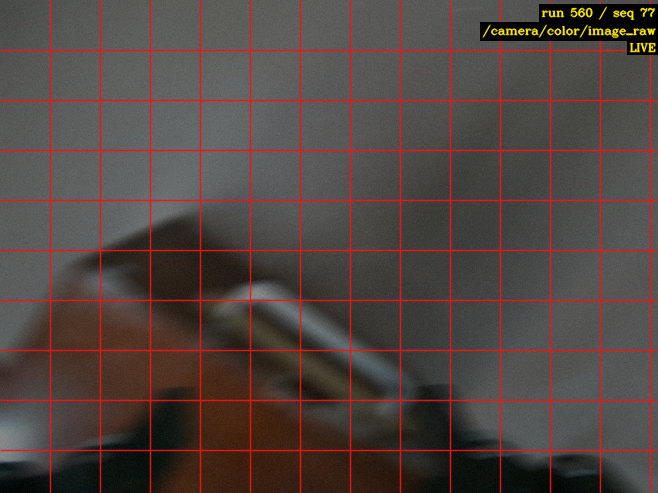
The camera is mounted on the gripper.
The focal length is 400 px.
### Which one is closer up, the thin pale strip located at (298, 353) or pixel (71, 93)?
thin pale strip located at (298, 353)

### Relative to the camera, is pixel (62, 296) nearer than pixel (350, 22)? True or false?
true

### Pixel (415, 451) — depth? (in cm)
30.2

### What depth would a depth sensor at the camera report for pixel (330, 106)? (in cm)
42.3

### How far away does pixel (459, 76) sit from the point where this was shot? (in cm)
42.6

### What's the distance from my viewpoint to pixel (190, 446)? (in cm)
26.6

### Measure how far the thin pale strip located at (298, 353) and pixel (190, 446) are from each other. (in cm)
9.5

